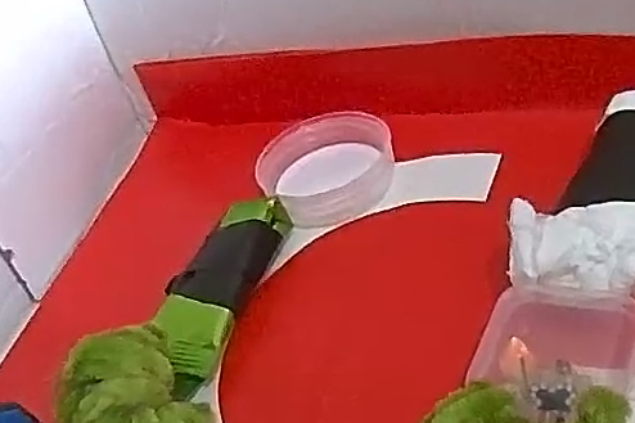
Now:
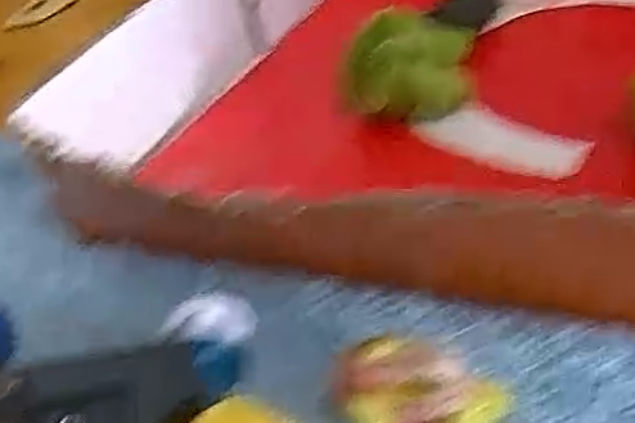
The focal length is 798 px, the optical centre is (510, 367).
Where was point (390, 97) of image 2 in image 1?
out of view
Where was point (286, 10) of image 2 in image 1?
[53, 241]
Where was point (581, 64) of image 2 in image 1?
[377, 348]
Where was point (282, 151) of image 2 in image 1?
out of view
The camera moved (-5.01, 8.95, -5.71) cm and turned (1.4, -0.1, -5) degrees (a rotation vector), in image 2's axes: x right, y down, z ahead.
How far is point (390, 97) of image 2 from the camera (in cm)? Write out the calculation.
Match in image 1: out of view, so can't triangulate
Depth ≈ 20.8 cm
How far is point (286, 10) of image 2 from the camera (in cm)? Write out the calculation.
Match in image 1: (53, 241)
Lens distortion: too large to triangulate
Depth ≈ 26.6 cm
